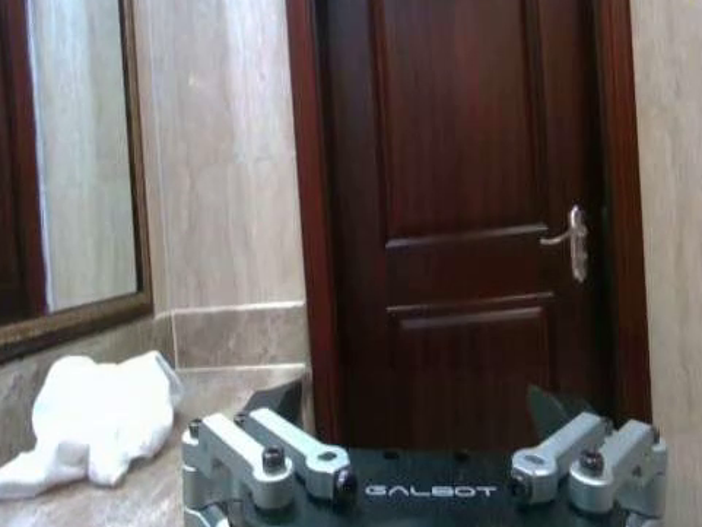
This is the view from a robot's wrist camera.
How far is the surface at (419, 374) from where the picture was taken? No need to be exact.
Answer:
132 cm
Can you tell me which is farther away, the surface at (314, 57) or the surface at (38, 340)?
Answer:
the surface at (314, 57)
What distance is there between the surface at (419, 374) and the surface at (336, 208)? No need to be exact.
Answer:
42 cm
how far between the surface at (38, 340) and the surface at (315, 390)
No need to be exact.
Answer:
60 cm
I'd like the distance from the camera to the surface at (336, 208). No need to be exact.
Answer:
131 cm
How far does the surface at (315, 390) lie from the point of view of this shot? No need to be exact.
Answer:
125 cm
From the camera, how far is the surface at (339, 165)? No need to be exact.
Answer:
133 cm
